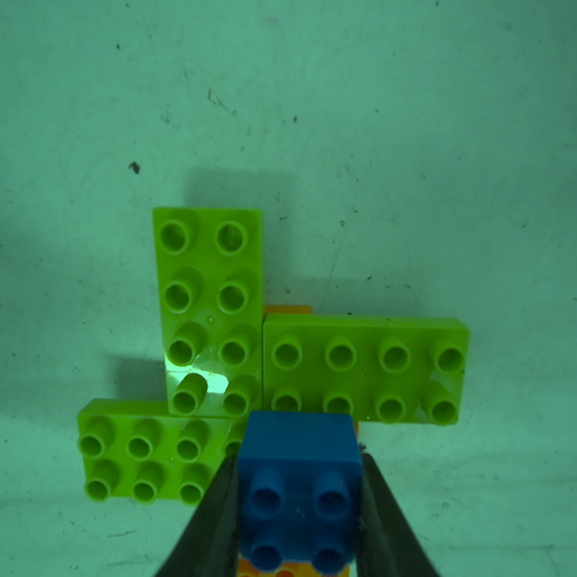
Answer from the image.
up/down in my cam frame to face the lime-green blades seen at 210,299 up
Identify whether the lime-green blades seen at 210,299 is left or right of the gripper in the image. left
